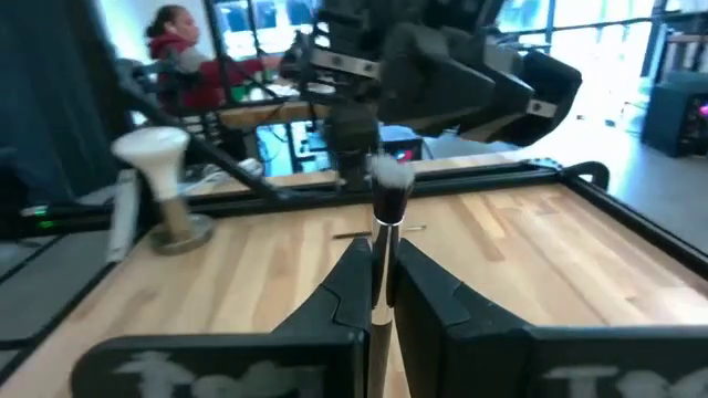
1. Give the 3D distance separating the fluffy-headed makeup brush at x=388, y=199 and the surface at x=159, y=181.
Approx. 0.528 metres
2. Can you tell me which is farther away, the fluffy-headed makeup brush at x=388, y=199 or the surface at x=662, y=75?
The surface at x=662, y=75
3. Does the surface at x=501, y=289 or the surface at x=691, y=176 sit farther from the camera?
The surface at x=691, y=176
